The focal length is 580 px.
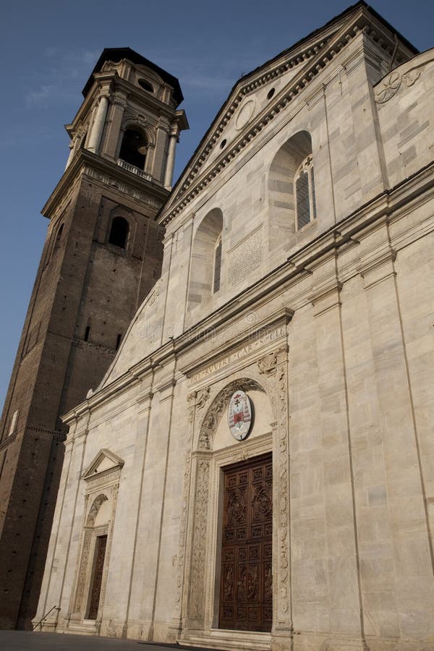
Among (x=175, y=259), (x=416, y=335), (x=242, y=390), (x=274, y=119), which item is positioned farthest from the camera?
(x=175, y=259)

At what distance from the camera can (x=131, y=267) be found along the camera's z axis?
2862cm

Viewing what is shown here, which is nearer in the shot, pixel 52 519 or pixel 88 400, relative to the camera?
pixel 88 400

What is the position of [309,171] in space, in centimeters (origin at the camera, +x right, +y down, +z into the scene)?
(210, -350, 1317)

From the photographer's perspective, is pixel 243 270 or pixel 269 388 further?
pixel 243 270

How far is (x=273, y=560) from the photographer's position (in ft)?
30.6

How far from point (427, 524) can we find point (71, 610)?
11.9 metres

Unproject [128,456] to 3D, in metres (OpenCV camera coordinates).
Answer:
(-2.34, 3.44, 15.27)

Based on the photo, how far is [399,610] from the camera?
22.7 ft

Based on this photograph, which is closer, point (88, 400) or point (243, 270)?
point (243, 270)

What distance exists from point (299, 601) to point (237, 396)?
176 inches

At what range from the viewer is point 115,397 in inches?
682

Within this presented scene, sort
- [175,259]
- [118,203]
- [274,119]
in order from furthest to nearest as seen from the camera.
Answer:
[118,203]
[175,259]
[274,119]

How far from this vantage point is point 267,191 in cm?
1337

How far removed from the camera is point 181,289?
15797mm

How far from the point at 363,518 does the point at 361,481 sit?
51cm

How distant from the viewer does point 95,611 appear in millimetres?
15070

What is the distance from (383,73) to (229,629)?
1105cm

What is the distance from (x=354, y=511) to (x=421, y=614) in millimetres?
1593

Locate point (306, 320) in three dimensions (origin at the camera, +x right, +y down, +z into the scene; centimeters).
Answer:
(160, -8, 1040)

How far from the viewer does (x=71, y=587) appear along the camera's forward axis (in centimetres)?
1584

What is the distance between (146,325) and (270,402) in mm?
7220

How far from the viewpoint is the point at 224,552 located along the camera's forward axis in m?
11.2
